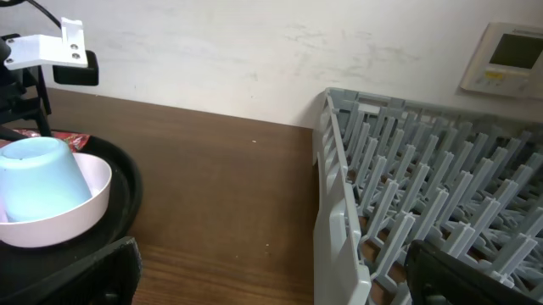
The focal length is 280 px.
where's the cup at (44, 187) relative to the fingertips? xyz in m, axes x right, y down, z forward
(-0.213, 0.000, 0.164)
